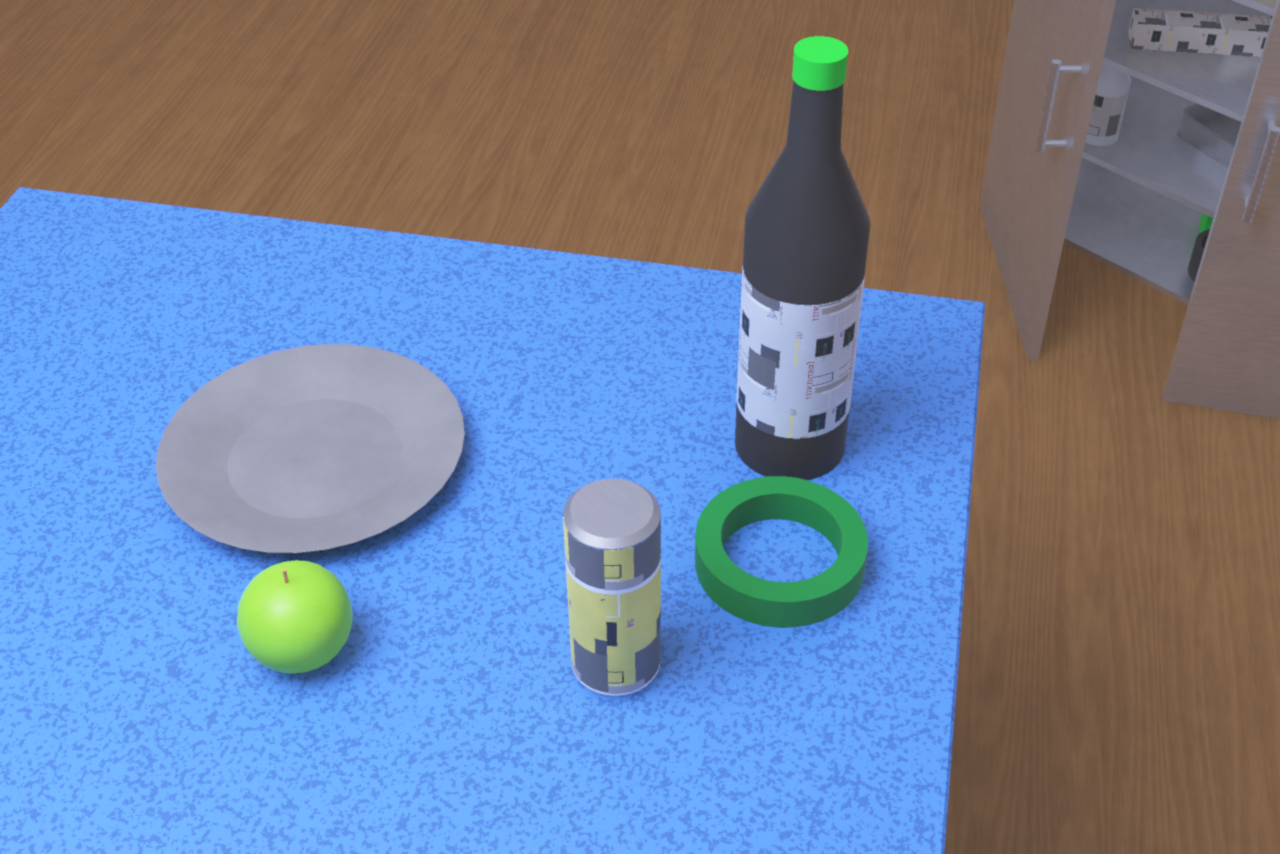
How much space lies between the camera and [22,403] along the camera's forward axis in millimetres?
1110

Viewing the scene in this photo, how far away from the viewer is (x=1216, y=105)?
1.993 m

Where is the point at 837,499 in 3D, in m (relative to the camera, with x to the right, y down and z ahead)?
(0.127, 0.046, 1.000)

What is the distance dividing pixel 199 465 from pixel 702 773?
1.340ft

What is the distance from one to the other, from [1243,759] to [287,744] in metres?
1.114

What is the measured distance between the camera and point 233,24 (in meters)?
2.792

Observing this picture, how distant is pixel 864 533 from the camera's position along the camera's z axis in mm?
977

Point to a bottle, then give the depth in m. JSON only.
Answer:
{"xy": [802, 284], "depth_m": 0.934}

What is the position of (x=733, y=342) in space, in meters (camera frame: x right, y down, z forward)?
(0.069, -0.063, 1.154)

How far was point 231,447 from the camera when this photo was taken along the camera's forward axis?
42.06 inches

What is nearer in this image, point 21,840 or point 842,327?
point 21,840

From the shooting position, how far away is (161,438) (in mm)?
1055

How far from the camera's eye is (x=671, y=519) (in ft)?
3.349

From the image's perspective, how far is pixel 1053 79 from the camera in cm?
182.9

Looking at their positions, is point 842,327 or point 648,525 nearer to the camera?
point 648,525

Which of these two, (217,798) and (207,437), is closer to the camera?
(217,798)

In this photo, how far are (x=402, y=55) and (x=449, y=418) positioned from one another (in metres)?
1.778

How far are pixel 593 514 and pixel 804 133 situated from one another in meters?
0.251
